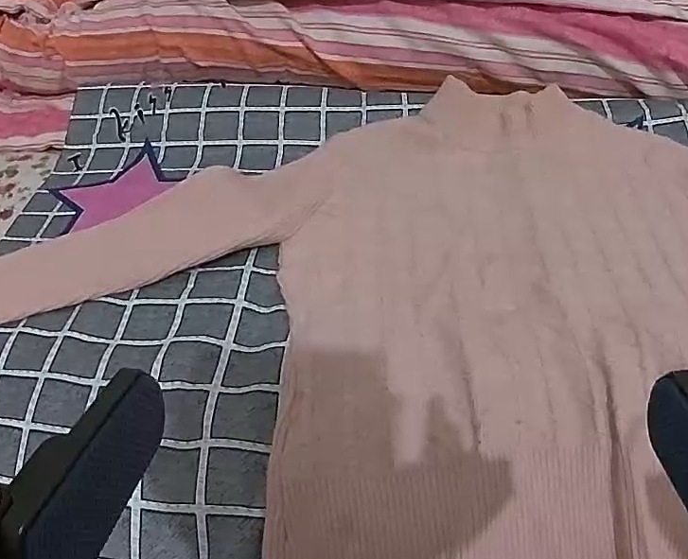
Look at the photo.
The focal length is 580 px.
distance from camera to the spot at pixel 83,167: 57.5 centimetres.
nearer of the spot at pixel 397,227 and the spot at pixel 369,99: The spot at pixel 397,227.
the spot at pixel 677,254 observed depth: 40.1 centimetres.
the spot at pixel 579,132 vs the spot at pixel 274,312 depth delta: 12.5 centimetres.
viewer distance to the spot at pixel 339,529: 27.7 centimetres.
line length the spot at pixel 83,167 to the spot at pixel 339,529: 47.2 centimetres.
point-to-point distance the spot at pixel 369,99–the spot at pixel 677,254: 34.3 centimetres.
